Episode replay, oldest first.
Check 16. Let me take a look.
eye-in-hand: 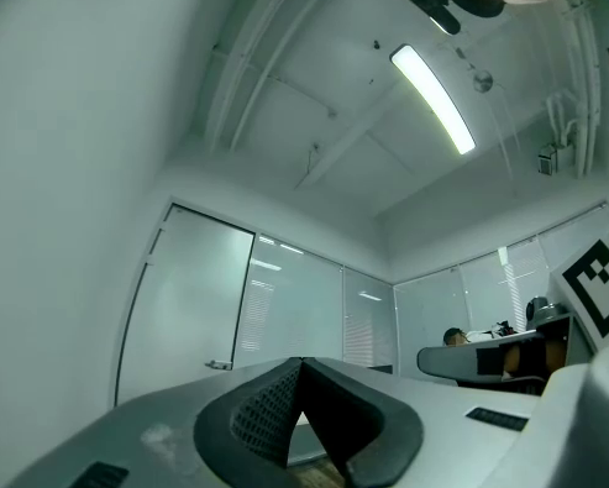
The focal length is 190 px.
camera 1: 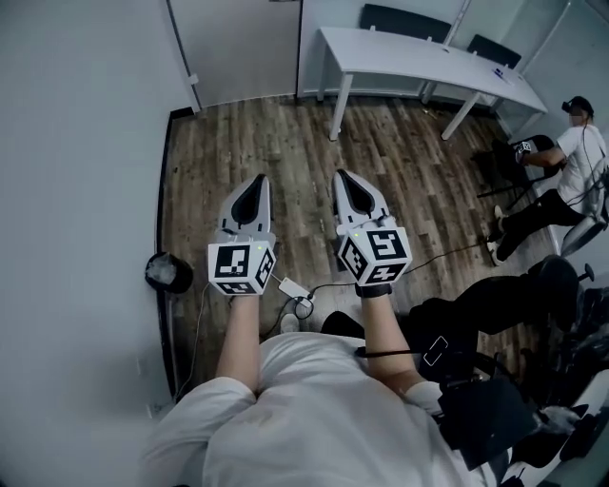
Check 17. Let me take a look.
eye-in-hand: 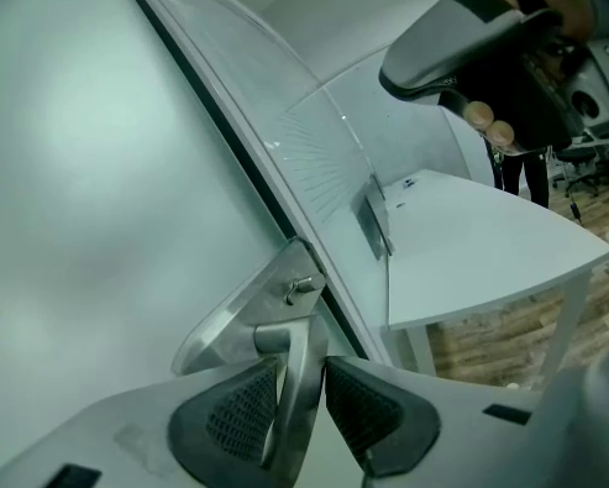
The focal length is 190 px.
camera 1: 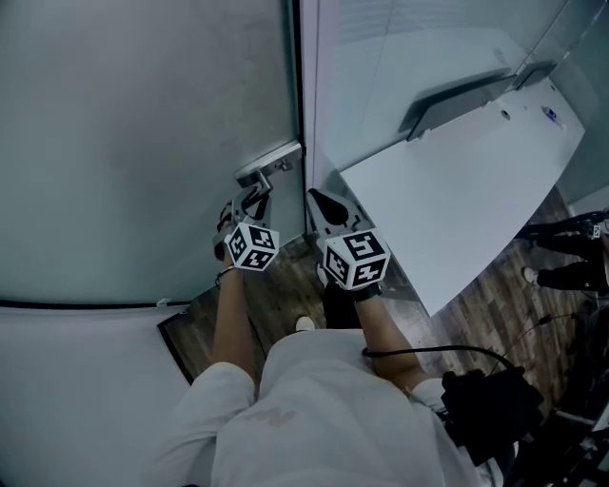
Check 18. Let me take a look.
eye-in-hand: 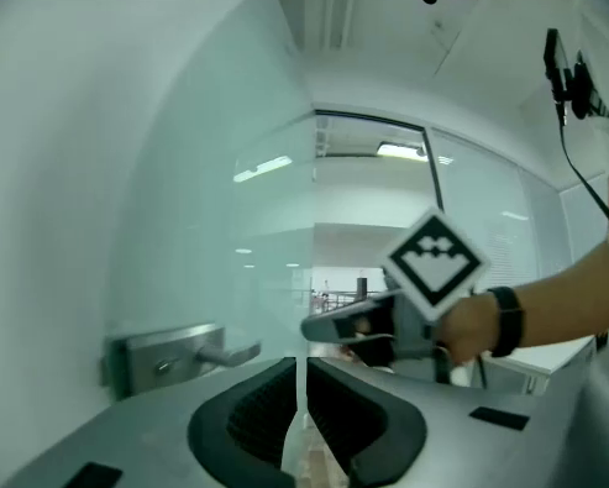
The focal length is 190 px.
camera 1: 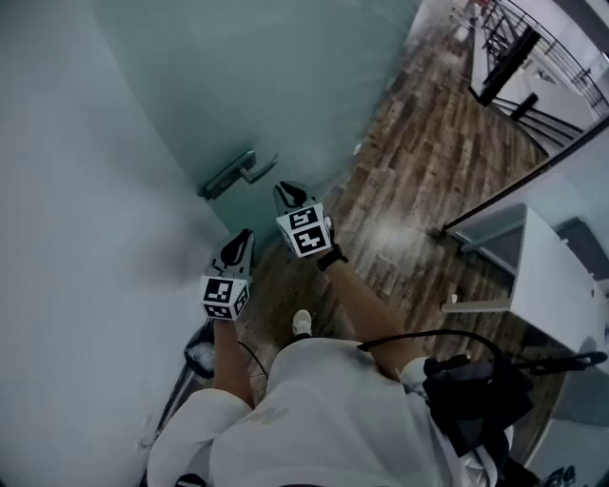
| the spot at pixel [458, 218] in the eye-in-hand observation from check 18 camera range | 112 centimeters |
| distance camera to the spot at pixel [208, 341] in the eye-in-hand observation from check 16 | 131 centimeters |
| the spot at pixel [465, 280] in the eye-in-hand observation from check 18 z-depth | 13 centimeters |
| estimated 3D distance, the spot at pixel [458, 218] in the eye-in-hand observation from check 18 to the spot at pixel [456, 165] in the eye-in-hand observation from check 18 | 46 centimeters |
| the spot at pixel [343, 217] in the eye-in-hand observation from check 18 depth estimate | 309 centimeters |
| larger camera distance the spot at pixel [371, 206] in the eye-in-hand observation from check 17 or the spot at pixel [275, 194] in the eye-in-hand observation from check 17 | the spot at pixel [371, 206] in the eye-in-hand observation from check 17 |
